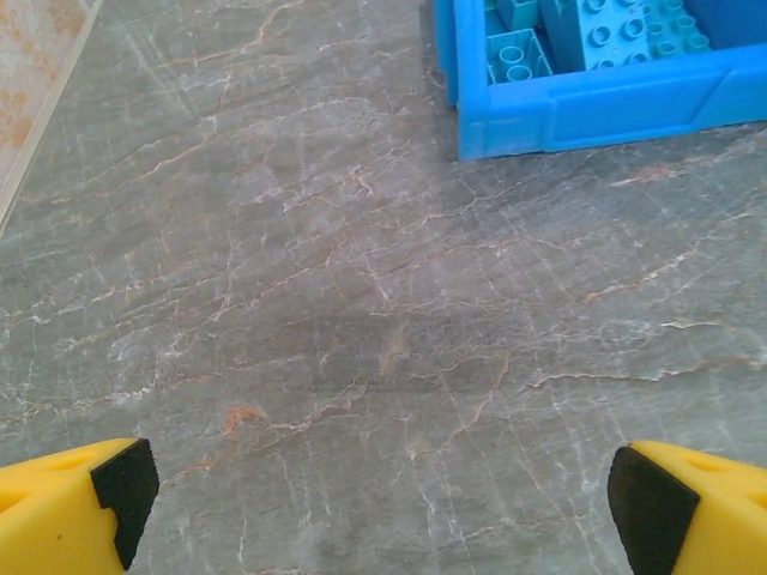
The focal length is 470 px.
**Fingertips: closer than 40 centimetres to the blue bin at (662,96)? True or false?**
True.

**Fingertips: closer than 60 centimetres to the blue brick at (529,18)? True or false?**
True.

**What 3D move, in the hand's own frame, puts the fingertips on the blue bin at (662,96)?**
Right by 11.9 centimetres; up by 5.9 centimetres; forward by 14.9 centimetres.

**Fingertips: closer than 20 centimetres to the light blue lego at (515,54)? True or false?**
False.

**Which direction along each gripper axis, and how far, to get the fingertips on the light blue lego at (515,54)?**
Right by 7.3 centimetres; up by 7.6 centimetres; forward by 22.4 centimetres.

